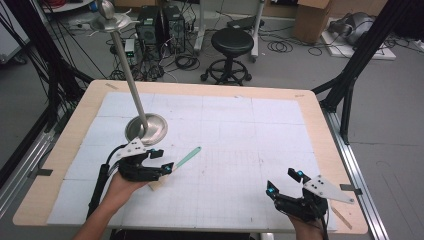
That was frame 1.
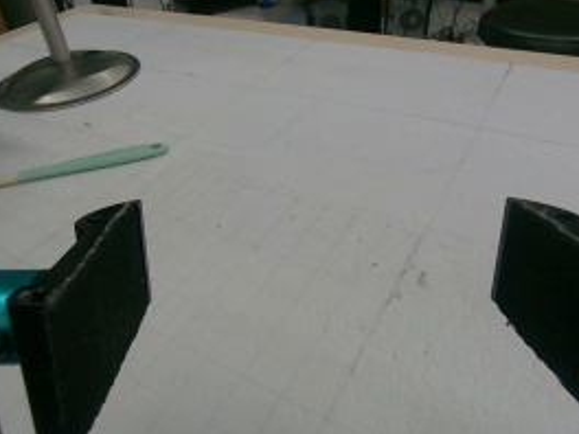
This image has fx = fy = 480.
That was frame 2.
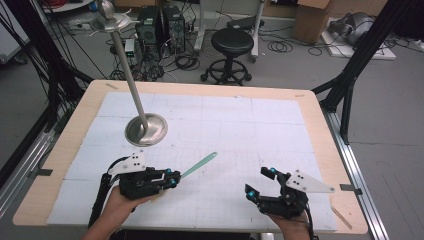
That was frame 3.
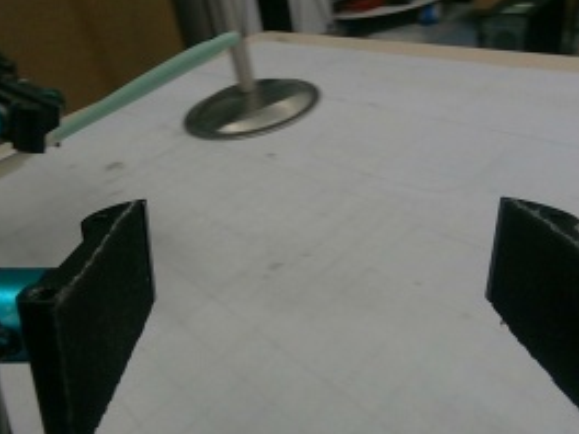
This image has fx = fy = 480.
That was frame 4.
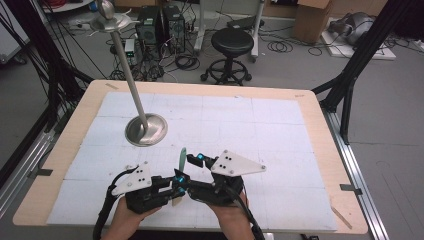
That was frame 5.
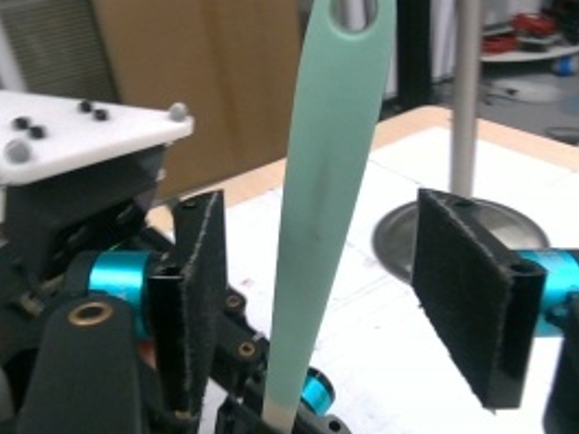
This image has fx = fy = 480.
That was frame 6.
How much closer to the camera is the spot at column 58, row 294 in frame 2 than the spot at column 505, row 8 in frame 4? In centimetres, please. 154
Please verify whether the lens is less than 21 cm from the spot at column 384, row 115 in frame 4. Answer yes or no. No.
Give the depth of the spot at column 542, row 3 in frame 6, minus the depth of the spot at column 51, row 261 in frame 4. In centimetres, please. 262
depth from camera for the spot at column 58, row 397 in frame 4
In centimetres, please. 6
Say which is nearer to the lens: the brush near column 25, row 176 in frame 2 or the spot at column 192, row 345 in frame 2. spot at column 192, row 345 in frame 2
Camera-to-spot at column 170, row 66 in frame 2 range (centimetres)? 49
